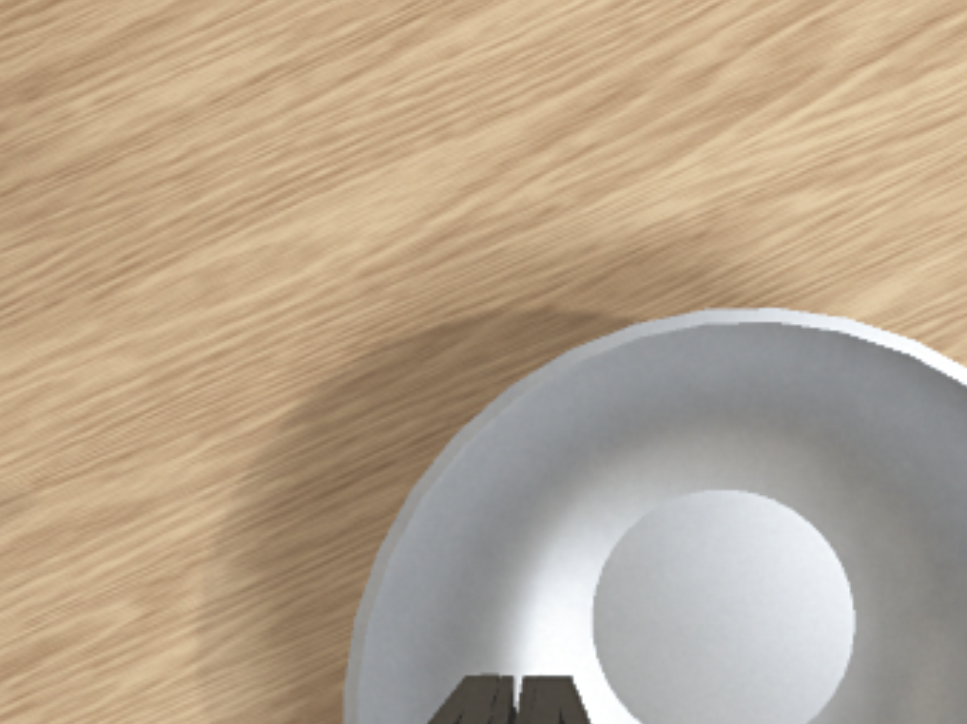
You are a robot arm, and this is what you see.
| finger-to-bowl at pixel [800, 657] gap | 18 cm |
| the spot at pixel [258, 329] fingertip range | 19 cm |
